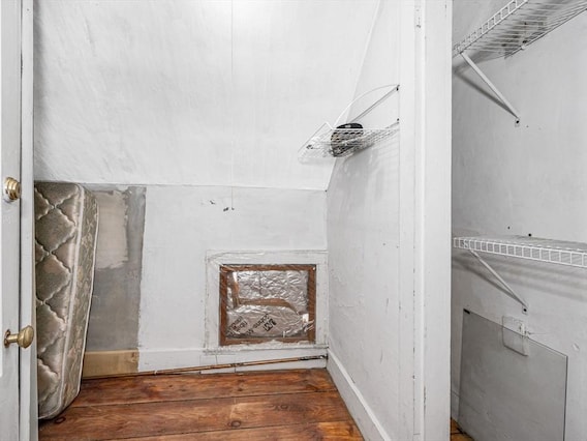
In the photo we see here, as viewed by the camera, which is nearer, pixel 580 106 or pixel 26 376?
pixel 26 376

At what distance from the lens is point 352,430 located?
4.28 ft

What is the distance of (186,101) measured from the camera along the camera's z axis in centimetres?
137

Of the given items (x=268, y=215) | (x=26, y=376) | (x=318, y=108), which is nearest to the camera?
(x=26, y=376)

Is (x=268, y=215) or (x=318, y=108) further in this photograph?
(x=268, y=215)

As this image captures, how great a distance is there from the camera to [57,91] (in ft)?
4.17

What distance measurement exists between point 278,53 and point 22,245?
1132 mm

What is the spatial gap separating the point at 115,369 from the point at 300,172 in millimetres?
1519

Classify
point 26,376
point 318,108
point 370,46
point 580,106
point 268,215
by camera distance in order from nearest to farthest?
point 26,376
point 580,106
point 370,46
point 318,108
point 268,215

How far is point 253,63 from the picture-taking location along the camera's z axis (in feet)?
4.18

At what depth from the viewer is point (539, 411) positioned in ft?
3.46

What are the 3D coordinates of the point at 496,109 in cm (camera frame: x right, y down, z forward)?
(83, -46, 126)

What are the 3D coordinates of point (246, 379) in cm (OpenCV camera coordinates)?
(-27, 89, 165)

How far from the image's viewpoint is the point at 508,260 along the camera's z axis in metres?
1.20

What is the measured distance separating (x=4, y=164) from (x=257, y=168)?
1119 mm

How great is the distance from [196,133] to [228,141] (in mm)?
164

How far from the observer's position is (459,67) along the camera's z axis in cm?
140

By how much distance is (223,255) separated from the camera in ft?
5.70

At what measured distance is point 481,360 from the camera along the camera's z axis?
4.26 feet

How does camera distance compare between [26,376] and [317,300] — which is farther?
[317,300]

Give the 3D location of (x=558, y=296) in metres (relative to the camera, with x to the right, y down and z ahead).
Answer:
(0.87, 0.25, 1.02)

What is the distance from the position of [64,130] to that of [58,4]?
1.77 ft

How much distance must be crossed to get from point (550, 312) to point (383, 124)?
857mm
